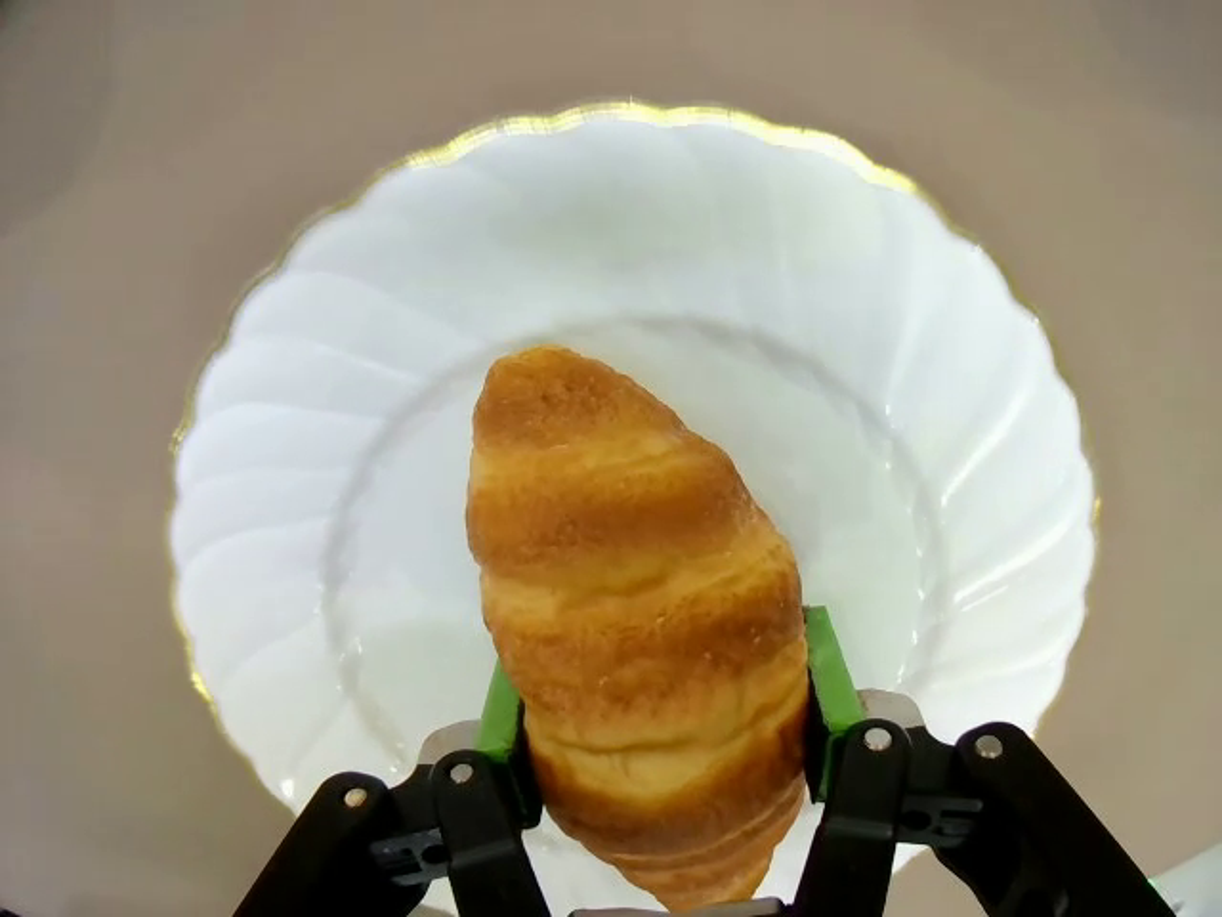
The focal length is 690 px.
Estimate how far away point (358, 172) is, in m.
0.126
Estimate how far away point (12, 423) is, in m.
0.143
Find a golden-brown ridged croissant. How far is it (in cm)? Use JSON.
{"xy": [632, 574], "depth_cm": 11.1}
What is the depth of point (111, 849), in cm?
20.3
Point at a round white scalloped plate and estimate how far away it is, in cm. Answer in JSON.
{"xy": [938, 383], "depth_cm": 12.9}
